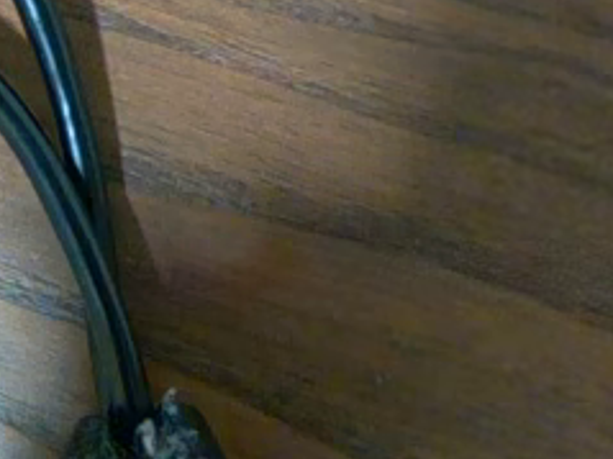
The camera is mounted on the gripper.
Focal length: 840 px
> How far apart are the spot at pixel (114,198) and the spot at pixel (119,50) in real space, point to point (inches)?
It's about 0.7 inches.
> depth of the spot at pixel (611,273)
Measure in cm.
10.6 centimetres.
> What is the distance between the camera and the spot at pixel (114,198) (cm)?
Roughly 9.6 centimetres.
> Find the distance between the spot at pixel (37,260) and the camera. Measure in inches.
The camera is 3.7 inches from the spot at pixel (37,260).
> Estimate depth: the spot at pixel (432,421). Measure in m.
Its depth is about 0.102 metres.
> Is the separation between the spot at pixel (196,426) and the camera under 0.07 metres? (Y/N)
N
